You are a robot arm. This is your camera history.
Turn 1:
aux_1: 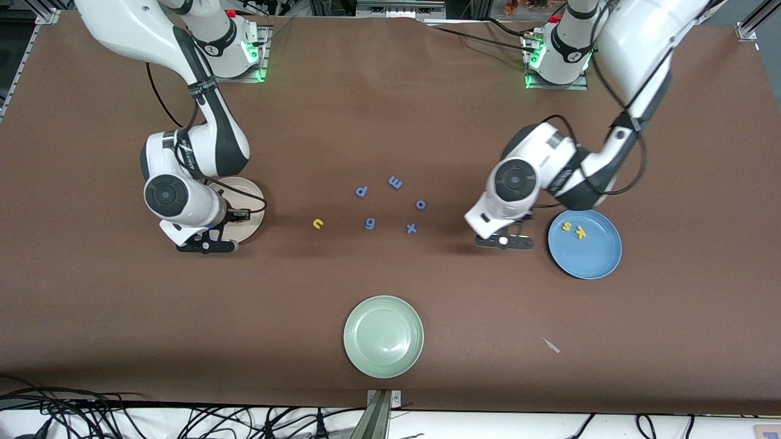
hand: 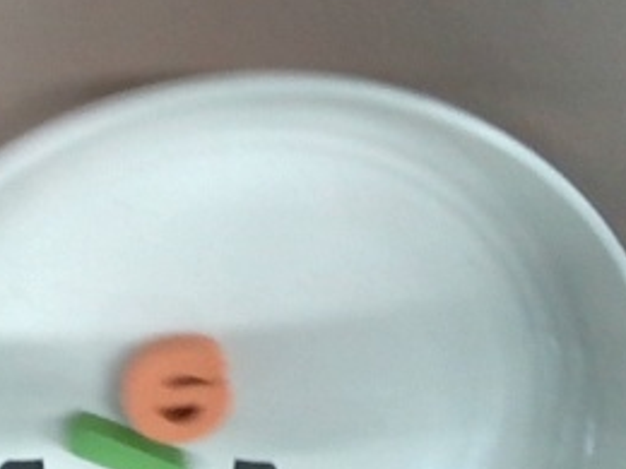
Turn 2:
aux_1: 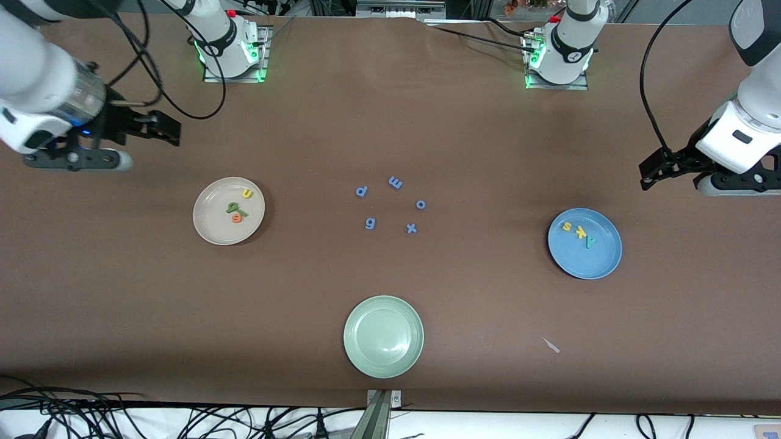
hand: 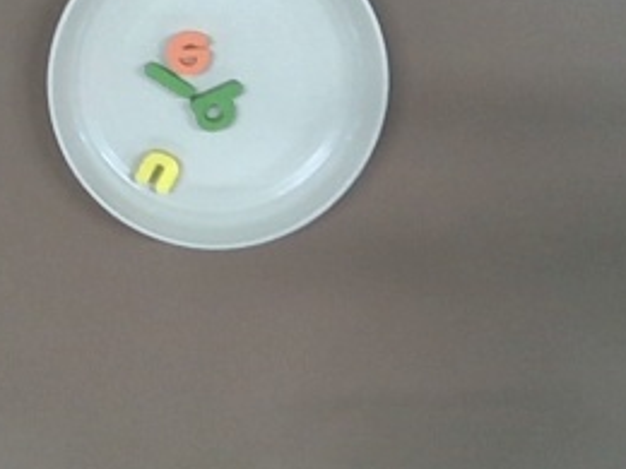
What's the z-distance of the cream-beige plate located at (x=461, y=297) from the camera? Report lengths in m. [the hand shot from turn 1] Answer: 0.232 m
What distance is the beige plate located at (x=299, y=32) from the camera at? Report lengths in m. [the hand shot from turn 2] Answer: 0.550 m
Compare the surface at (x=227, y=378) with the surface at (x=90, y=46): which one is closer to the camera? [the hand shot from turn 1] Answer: The surface at (x=90, y=46)
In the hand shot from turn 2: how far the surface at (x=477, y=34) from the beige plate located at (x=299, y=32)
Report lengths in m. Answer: 0.109 m
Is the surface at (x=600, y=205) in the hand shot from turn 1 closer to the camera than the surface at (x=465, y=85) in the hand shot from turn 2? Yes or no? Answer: Yes
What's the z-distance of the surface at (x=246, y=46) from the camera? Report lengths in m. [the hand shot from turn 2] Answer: 0.550 m
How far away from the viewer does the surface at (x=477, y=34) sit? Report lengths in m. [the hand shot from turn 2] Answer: 0.571 m
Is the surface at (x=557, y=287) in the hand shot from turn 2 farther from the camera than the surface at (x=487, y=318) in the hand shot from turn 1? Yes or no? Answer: Yes
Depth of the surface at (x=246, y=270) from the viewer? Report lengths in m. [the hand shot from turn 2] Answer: 0.608 m
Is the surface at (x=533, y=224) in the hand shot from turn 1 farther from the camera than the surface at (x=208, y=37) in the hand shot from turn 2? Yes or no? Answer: No
